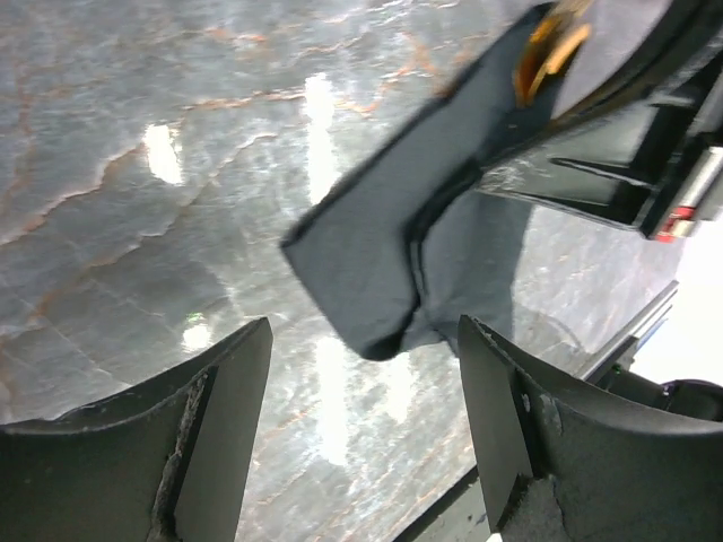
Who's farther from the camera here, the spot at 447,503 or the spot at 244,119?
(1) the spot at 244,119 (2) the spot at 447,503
2
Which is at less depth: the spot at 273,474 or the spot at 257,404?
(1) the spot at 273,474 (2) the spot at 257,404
2
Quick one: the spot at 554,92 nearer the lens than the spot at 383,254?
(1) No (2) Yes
1
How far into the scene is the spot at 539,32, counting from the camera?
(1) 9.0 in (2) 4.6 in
1
